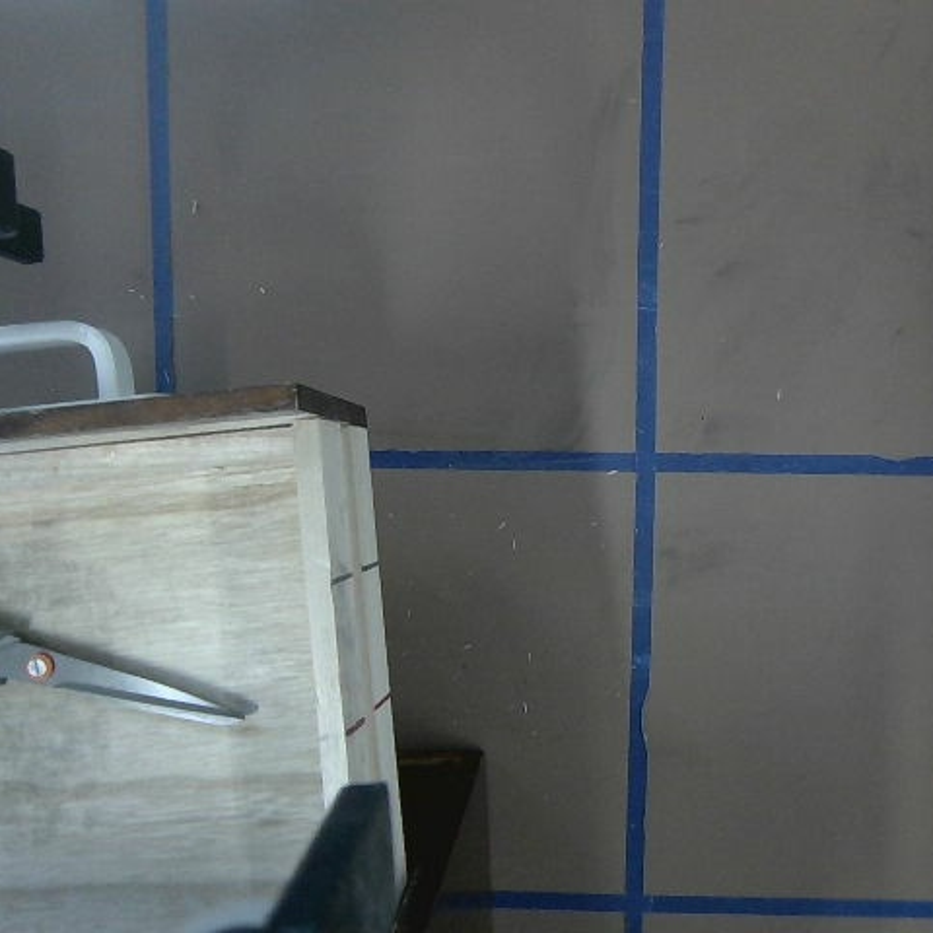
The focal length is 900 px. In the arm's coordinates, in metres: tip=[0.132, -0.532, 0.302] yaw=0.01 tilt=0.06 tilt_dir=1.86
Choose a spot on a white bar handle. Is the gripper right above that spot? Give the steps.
White bar handle: pixel (47, 335)
Where the gripper would land: (632, 554)
Error right in the image ≈ -0.212 m
Error up in the image ≈ 0.103 m
Image right, in the arm's axes = (cos(yaw), sin(yaw)) = (cos(0.01), sin(0.01)) = (1.000, 0.010)
Image up, in the arm's axes = (-sin(yaw), cos(yaw)) = (-0.010, 1.000)
Move = error right × image right + error up × image up = -0.212 × (1.000, 0.010) + 0.103 × (-0.010, 1.000) = (-0.213, 0.101) m
Goal = tip + move = (0.132, -0.532) + (-0.213, 0.101) = (-0.081, -0.431) m
Distance to move = √((-0.213)² + 0.101²) = 0.236 m
Lined up (within 0.02 m)? 0.236 ≥ 0.02, so no
